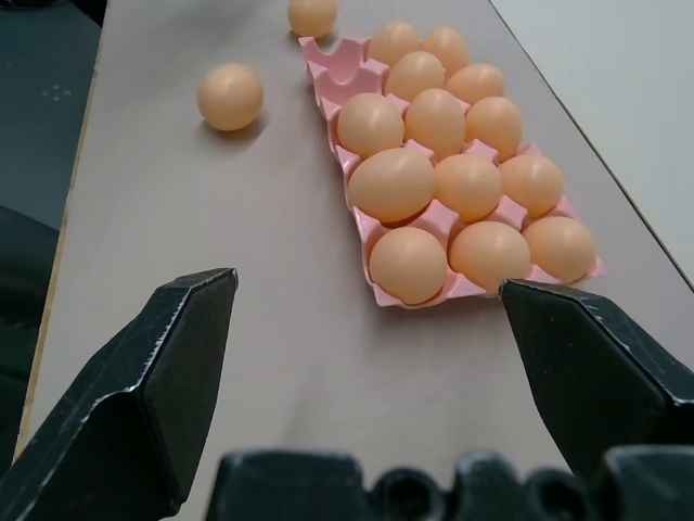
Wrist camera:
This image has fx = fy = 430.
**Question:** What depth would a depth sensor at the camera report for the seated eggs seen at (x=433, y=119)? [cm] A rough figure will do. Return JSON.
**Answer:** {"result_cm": 26}

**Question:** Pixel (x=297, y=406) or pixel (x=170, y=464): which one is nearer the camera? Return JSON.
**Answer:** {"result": "pixel (x=170, y=464)"}

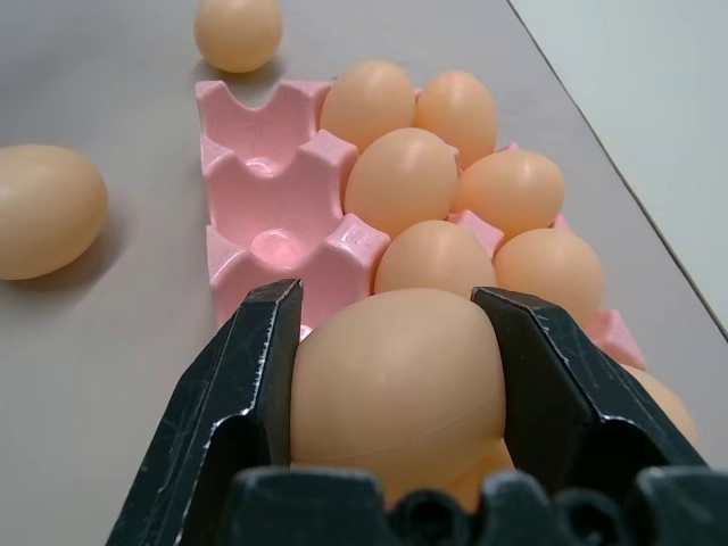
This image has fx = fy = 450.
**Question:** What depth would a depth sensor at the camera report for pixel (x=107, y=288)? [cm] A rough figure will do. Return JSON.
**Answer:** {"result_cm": 16}

